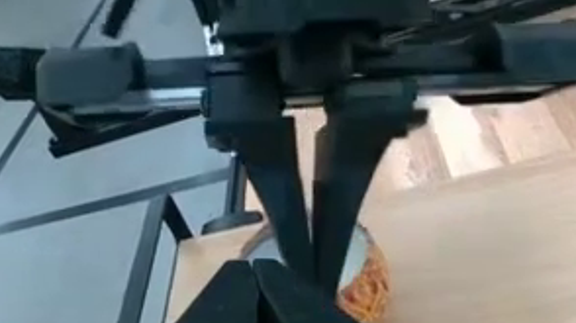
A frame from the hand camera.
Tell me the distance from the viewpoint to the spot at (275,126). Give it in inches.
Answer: 8.2 inches
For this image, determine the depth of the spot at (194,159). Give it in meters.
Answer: 2.306 meters
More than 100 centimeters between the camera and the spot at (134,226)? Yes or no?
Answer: yes
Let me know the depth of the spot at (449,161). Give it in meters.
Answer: 0.572 meters
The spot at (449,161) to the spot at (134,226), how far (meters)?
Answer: 1.659 meters
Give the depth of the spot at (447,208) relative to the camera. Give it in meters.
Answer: 0.311 meters
